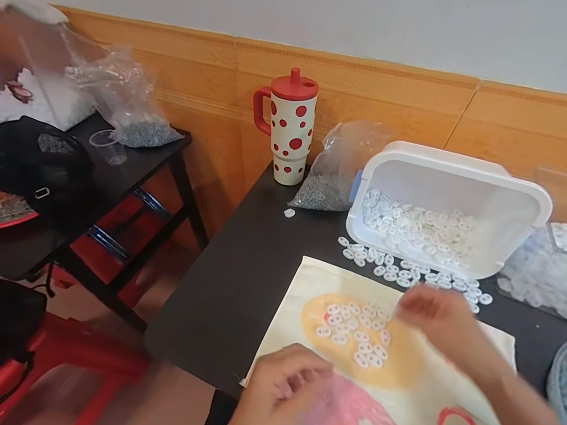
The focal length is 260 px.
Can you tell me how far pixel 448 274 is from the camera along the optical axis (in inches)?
18.21

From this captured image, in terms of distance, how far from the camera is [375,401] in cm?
33.9

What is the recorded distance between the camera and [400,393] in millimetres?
344

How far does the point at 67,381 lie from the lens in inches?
40.19

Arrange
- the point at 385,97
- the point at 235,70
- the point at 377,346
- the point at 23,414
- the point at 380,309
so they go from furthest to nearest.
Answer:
the point at 23,414, the point at 235,70, the point at 385,97, the point at 380,309, the point at 377,346

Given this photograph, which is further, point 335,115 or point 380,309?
point 335,115

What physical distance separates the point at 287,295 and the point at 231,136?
50.0 cm

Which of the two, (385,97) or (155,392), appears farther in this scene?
(155,392)

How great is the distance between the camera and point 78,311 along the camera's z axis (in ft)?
4.516

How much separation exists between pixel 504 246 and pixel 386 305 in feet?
0.699

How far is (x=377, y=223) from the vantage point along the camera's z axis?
52.4 cm

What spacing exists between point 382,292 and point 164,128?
0.675 m

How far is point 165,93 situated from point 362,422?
0.841m

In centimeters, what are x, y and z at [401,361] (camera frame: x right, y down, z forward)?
(16.4, 20.7, 36.5)

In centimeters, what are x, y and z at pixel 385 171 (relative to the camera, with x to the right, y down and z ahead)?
(24.8, -10.2, 64.4)

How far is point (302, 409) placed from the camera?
269 mm

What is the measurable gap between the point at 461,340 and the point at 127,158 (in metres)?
0.786

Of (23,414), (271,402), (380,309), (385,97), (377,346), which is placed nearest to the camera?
(271,402)

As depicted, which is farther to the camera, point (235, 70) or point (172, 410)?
point (172, 410)

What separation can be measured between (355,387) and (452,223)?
358 mm

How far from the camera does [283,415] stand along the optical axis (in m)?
0.257

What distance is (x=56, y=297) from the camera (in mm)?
1240

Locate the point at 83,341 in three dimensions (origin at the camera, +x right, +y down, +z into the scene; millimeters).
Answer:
(-724, 465, 951)
